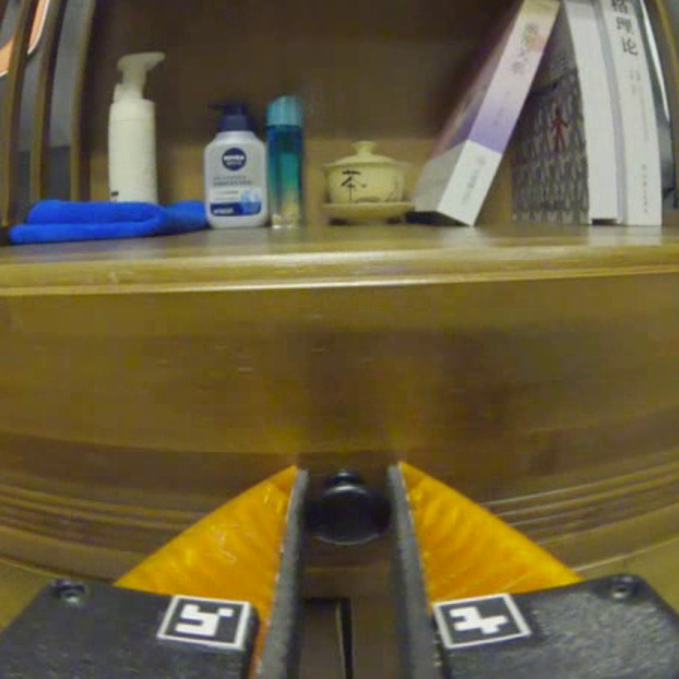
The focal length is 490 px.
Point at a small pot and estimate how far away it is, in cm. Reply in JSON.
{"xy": [365, 176], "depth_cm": 41.8}
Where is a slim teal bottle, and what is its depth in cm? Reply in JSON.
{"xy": [284, 108], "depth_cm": 43.6}
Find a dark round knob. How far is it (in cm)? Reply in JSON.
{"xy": [344, 506], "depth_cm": 12.7}
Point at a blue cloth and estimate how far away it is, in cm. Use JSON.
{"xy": [65, 221], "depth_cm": 34.1}
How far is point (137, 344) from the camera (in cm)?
13.6
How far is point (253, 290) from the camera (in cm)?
13.5
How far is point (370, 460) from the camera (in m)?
0.14
